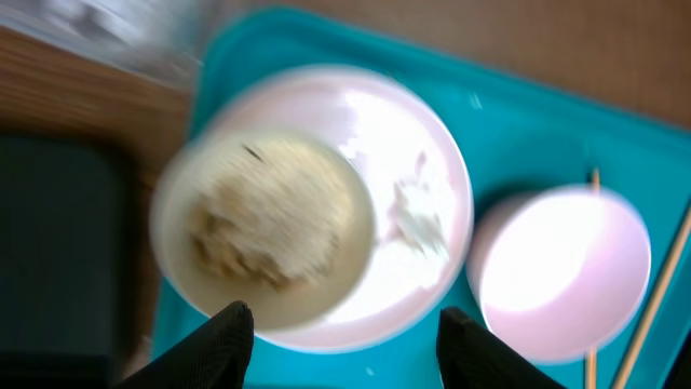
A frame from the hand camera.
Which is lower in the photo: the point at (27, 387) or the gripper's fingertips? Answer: the point at (27, 387)
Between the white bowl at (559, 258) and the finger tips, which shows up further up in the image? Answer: the white bowl at (559, 258)
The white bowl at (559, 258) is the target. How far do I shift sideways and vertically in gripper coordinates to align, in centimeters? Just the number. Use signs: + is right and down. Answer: (16.8, 9.3)
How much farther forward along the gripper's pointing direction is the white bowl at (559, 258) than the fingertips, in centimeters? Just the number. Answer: 15.4
